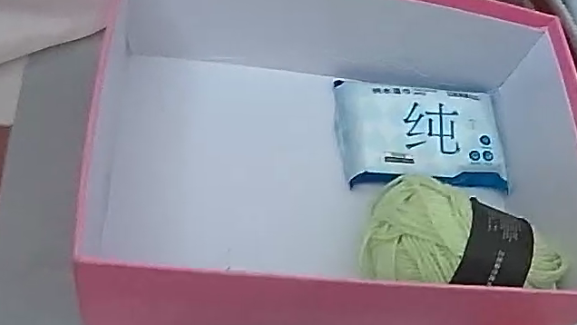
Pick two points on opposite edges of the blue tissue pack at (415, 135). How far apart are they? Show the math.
Real size ≈ 11.7 cm
Edges: (338, 133), (501, 139)
Size in the image = √((501 - 338)² + (139 - 133)²) = 163 px
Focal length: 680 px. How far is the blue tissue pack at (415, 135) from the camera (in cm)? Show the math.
Depth = focal length × real size / size in the image = 680 × 11.7 / 163 = 48.8 cm
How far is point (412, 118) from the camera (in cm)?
46.6
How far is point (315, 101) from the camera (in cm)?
47.2
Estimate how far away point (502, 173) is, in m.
0.47
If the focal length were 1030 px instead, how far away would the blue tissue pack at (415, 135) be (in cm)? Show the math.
Depth = focal length × real size / size in the image = 1030 × 11.7 / 163 = 73.9 cm
